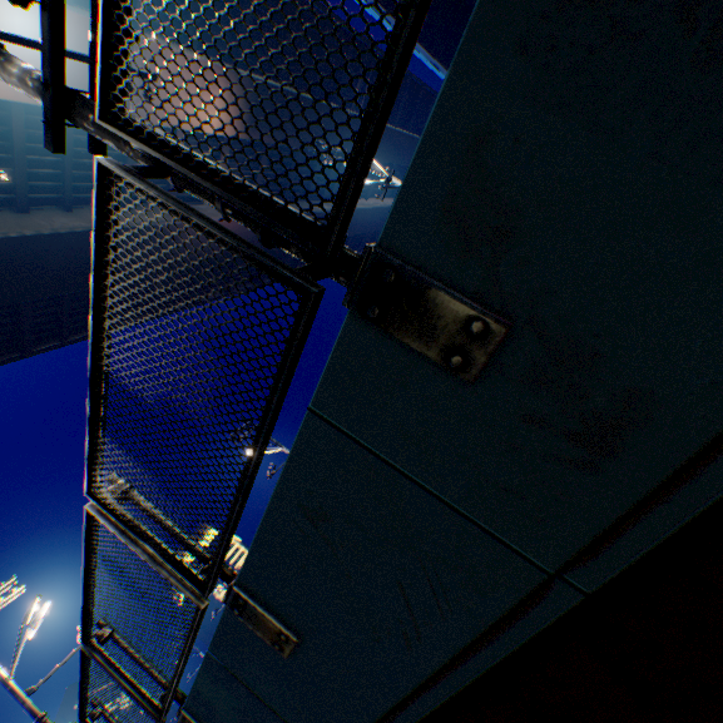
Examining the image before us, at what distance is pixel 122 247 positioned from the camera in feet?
45.3

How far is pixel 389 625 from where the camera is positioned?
7.27 ft

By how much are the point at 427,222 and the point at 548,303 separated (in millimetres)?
480

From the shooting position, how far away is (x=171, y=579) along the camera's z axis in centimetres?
283

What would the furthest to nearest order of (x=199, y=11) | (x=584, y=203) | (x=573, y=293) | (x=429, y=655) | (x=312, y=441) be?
(x=199, y=11) > (x=429, y=655) > (x=312, y=441) > (x=573, y=293) > (x=584, y=203)

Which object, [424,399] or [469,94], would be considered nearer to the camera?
[469,94]

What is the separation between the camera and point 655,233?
43.5 inches

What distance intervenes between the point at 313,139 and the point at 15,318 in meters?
17.0

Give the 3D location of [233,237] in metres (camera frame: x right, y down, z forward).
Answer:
(-0.50, -0.49, 1.57)

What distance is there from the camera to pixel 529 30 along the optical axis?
1068 mm

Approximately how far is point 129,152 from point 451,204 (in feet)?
7.78

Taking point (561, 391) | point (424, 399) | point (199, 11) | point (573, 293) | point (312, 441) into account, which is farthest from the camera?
point (199, 11)

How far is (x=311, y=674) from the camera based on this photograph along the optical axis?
2.76 metres

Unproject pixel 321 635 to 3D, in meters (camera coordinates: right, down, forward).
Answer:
(-0.25, 1.72, 2.54)

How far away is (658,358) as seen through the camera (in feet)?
3.97

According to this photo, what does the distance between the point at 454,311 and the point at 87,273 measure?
1531 centimetres

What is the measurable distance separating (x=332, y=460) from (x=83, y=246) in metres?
14.3

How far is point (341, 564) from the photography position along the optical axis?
2.21m

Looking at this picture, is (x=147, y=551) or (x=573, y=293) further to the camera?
(x=147, y=551)

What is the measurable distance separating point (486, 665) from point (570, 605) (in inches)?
26.0

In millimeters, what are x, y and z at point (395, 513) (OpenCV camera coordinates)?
(162, 714, 1901)

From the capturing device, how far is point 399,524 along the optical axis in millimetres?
1916

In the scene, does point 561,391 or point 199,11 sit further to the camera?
point 199,11
